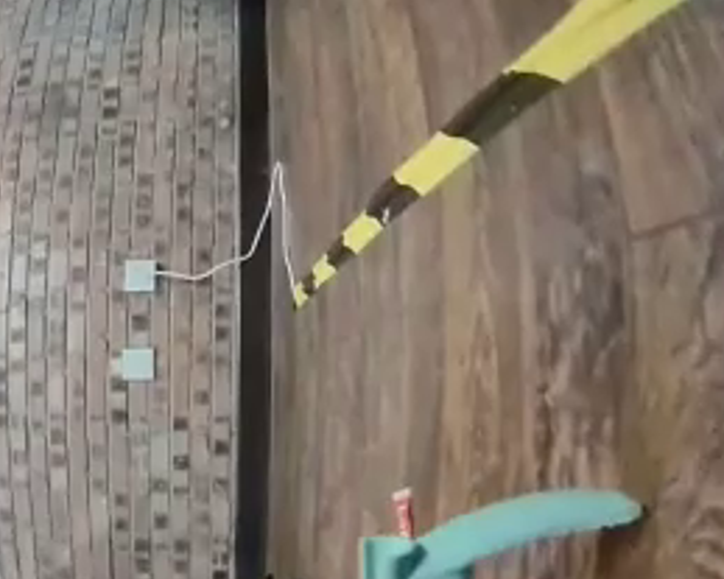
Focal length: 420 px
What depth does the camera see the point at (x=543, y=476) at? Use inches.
8.5 inches
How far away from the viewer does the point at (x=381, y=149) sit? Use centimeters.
47.9 centimeters
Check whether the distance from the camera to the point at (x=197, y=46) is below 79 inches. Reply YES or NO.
YES
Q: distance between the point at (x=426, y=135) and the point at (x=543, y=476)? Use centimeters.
28.3 centimeters
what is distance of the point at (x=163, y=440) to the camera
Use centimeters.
100.1 centimeters
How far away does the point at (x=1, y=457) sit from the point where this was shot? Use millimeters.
819 millimeters
